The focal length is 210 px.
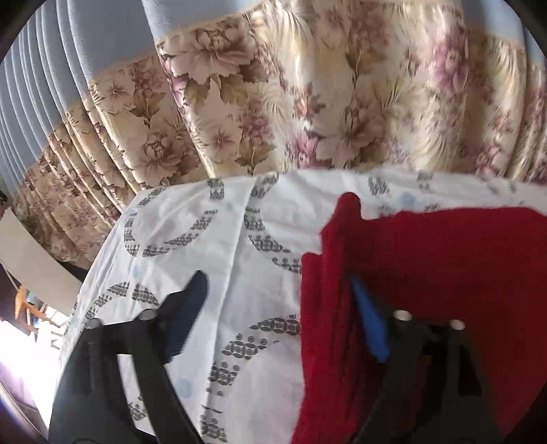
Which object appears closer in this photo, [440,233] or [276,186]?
[440,233]

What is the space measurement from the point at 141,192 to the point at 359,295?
38.2cm

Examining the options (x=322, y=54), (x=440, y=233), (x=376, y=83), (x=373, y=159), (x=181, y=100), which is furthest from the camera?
(x=373, y=159)

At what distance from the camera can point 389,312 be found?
0.07m

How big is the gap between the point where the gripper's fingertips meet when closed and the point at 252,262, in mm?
61

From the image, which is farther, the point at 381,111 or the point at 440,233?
the point at 381,111

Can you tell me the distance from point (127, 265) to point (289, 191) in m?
0.23

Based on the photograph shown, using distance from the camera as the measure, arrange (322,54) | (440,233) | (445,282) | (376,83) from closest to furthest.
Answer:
(445,282) < (440,233) < (322,54) < (376,83)

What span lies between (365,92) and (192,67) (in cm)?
31.6

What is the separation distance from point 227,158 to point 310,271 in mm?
363

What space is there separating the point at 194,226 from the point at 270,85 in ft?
0.96

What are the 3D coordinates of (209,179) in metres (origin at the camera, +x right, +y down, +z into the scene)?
(-0.097, -0.058, 0.300)

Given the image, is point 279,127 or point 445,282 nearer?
point 445,282

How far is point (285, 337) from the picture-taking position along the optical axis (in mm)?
136

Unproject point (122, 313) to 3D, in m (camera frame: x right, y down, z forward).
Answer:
(-0.166, 0.104, 0.169)

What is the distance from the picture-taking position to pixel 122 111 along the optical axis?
12.73 inches

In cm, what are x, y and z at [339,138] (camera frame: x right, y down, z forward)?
(10.8, -13.3, 31.7)

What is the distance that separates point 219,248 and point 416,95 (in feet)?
1.23

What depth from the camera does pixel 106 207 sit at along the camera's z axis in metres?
0.60

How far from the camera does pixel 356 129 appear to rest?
34.6 centimetres

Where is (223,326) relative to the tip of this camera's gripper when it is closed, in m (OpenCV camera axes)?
(-0.041, 0.052, 0.018)

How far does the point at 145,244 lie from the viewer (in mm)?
229

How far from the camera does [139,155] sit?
39.8 centimetres

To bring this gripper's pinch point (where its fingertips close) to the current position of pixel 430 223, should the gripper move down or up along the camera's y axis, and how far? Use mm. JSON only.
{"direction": "up", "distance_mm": 31}

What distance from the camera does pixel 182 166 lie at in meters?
0.53

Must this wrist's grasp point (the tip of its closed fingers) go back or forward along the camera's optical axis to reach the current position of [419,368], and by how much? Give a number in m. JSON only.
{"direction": "back", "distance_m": 0.089}

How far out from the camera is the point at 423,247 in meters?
0.13
